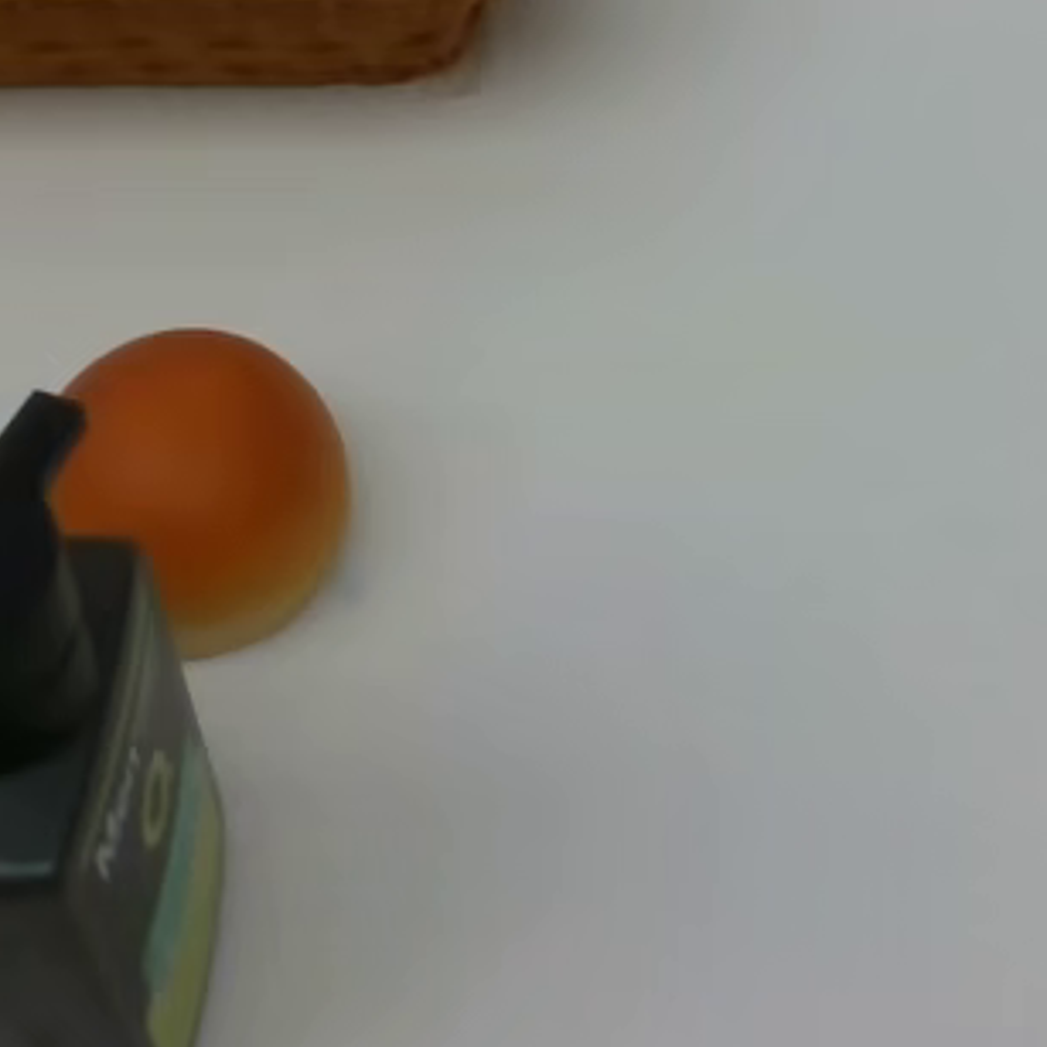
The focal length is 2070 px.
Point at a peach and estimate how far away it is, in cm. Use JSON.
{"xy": [202, 479], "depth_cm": 40.7}
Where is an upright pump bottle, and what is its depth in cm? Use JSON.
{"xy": [59, 830], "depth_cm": 29.1}
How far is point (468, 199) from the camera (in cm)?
52.1
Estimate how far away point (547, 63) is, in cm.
55.5
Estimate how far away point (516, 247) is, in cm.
51.0
